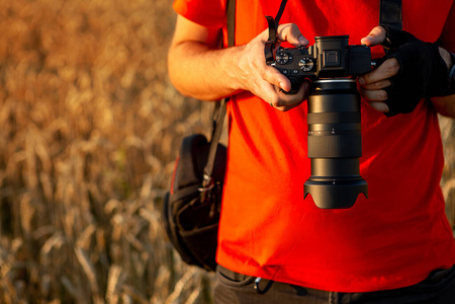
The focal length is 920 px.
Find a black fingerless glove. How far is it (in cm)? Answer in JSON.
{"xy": [414, 71], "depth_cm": 118.9}
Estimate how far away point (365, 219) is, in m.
1.275
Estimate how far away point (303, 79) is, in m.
1.216
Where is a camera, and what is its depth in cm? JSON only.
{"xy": [331, 115], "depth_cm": 120.2}
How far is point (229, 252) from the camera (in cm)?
136.6
